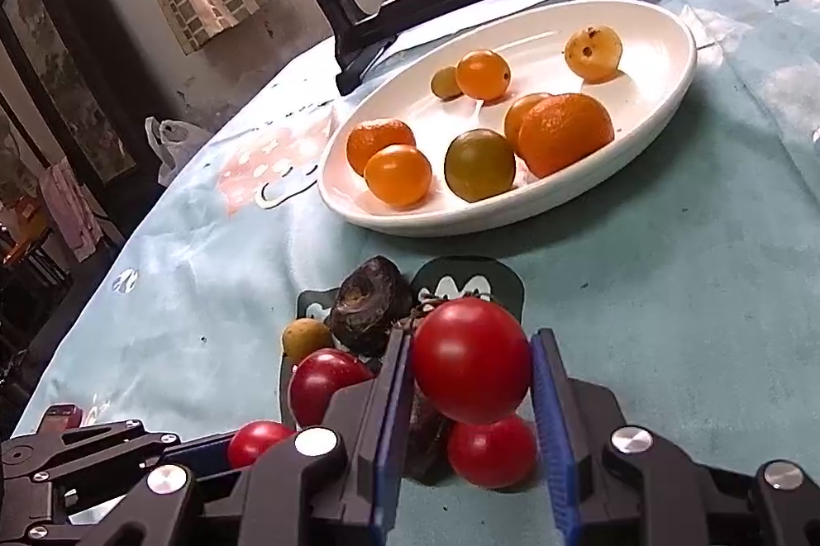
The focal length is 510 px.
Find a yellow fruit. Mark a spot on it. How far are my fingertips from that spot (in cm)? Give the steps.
Where the fingertips would meet: at (480, 356), depth ≈ 12.9 cm
Yellow fruit: at (594, 52), depth ≈ 30.8 cm
Forward = object depth − fingertip depth = 30.8 − 12.9 = 17.9 cm
Right of the fingertips ≈ 7.5 cm
Down from the fingertips ≈ -14.2 cm
Total distance = √(forward² + right² + down²) = √(17.9² + 7.5² + (-14.2)²) = 24.0 cm
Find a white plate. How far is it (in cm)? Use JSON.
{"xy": [658, 59], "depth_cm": 30.3}
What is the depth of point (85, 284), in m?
1.602
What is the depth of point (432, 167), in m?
0.328
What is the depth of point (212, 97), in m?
1.493
